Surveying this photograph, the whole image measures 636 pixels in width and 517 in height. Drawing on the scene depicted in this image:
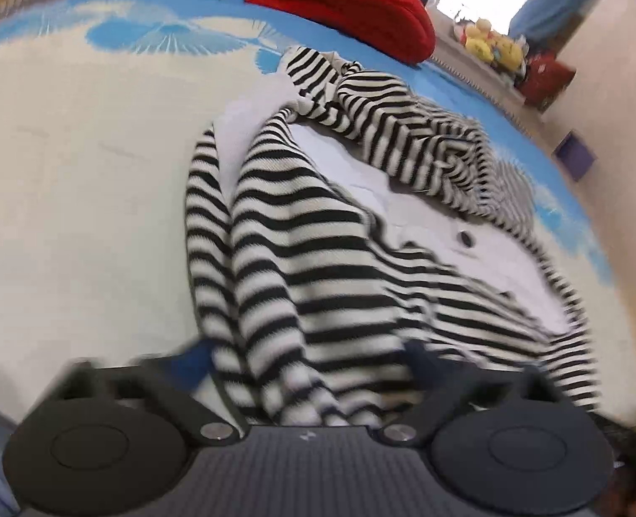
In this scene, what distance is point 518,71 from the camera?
47.56 inches

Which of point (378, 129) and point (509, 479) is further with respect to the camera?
point (378, 129)

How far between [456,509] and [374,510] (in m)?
0.014

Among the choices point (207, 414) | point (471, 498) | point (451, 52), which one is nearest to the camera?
point (471, 498)

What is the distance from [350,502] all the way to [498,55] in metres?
1.807

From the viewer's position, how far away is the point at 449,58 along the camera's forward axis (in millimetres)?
1141

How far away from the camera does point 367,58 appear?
0.613 metres

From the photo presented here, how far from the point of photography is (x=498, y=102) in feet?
4.232

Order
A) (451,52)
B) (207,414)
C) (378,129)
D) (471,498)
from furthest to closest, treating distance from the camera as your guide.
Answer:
(451,52) → (378,129) → (207,414) → (471,498)

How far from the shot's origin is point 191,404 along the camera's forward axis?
67 mm

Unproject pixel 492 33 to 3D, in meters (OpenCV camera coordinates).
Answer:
(0.918, -1.187, 1.143)

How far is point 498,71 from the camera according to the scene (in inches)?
48.53

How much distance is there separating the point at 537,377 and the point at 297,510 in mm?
77

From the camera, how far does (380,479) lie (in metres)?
0.045

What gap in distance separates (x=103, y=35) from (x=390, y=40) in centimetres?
74.4

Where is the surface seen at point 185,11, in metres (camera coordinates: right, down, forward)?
(-0.256, -0.484, 0.429)

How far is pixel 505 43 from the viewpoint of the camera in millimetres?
1127

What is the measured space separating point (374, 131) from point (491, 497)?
0.284m

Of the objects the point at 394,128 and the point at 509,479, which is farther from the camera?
the point at 394,128

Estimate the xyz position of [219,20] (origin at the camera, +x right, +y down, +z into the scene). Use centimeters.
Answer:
(-17.6, -42.9, 42.6)

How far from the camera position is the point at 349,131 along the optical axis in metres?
0.273

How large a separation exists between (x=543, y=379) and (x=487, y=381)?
0.063 ft

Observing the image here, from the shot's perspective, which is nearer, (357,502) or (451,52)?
(357,502)
